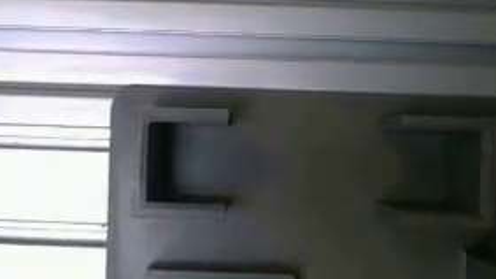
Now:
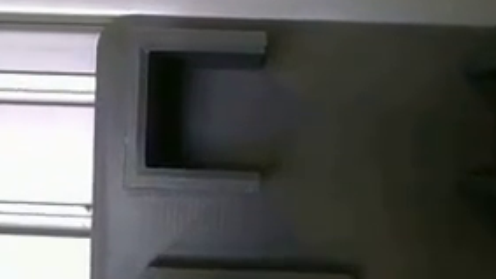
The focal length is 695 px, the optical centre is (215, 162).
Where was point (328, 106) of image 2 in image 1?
[279, 152]
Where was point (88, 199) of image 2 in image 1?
[104, 219]
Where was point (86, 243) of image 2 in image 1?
[103, 252]
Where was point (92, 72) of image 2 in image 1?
[107, 126]
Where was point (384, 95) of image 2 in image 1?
[320, 144]
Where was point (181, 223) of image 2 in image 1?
[172, 238]
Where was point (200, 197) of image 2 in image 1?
[186, 218]
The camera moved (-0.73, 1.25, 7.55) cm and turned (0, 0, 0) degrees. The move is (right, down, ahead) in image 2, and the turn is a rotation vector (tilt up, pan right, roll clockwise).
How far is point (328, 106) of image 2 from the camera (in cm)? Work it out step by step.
Match in image 1: (279, 152)
Lens distortion: small
Without the rotation = (279, 152) rotated by (0, 0, 0) degrees = (279, 152)
Disparity in x = 279 - 328 = -49 px
Pixels from centre = 279 - 215 = 64 px
Depth = (focal length × move right - pixels from centre × move ahead) / disparity = (695 × (-0.73) - 64 × 7.55) / (-49) = (-507.35 - 483.2) / (-49) = -990.55 / (-49) = 20.2 cm
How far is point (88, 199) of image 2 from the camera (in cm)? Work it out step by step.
Match in image 1: (104, 219)
Lens distortion: small
Without the rotation = (104, 219) rotated by (0, 0, 0) degrees = (104, 219)
Disparity in y = 219 - 199 = 20 px
Pixels from centre = 219 - 162 = 57 px
Depth = (focal length × move down - pixels from centre × move ahead) / disparity = (695 × 1.25 - 57 × 7.55) / 20 = (868.75 - 430.35) / 20 = 438.4 / 20 = 21.9 cm
